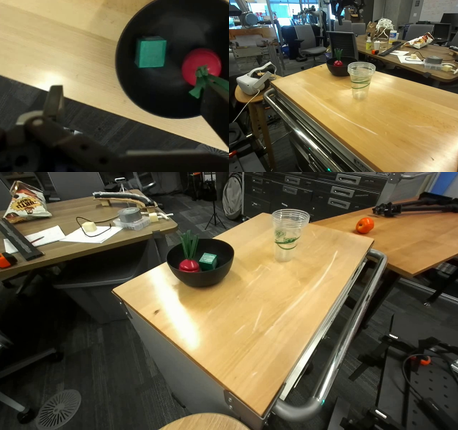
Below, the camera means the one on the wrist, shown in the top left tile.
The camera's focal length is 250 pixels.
Width across the green block located at (152, 53), please. Round it. Don't use digits. Four centimetres.
How much is the distance from the black bowl located at (184, 7) to the green block located at (152, 53)? Round it. Don't use digits. Eight centimetres.
How much distance separates the camera from the black bowl located at (184, 7)? Round it. Don't use digits. Thirty-five centimetres.
How far from the camera would you say the green block located at (152, 53) is? Round it. Don't use digits. Thirty-seven centimetres.
